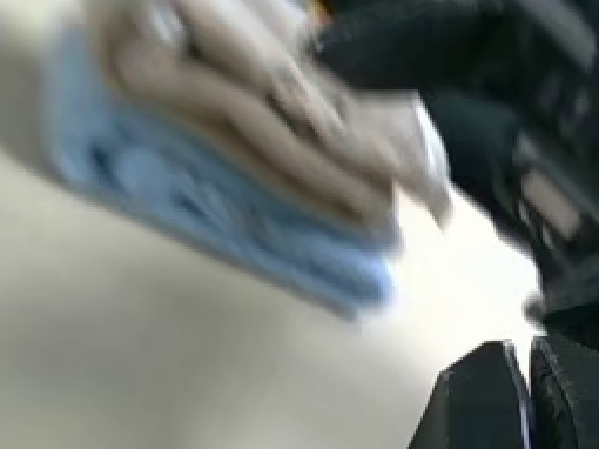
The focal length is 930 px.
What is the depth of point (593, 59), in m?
0.237
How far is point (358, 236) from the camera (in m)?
0.405
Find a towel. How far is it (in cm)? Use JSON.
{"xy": [132, 158], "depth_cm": 35.3}
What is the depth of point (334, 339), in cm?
38.6
